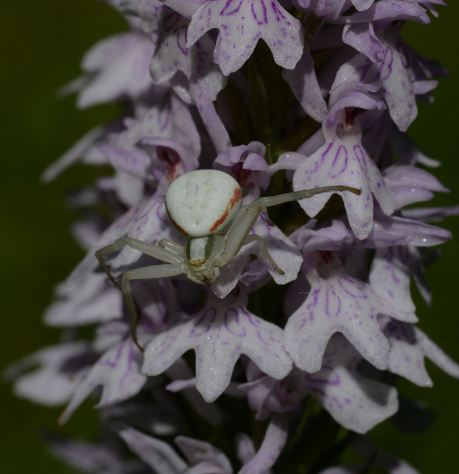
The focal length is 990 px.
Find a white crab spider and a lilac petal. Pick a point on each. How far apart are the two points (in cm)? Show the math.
White crab spider: at (201, 230), depth ≈ 8.0 cm
Lilac petal: at (219, 346), depth ≈ 8.1 cm
Gap in the image plane ≈ 1.0 cm
Depth gap = 8.1 - 8.0 = 0.1 cm
Total distance = sqrt(gap in the image plane^2 + depth gap^2) = sqrt(1.0^2 + 0.1^2) = 1.0 cm
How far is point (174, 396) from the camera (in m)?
0.096
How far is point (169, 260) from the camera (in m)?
0.083
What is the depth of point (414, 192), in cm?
8.5
